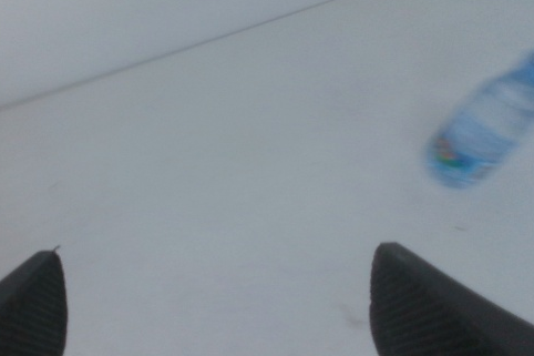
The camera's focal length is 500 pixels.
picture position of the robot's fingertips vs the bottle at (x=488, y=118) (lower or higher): Lower.
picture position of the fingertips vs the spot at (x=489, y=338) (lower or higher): Higher.
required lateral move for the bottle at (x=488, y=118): Right.
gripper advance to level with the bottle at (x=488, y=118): 12 inches.
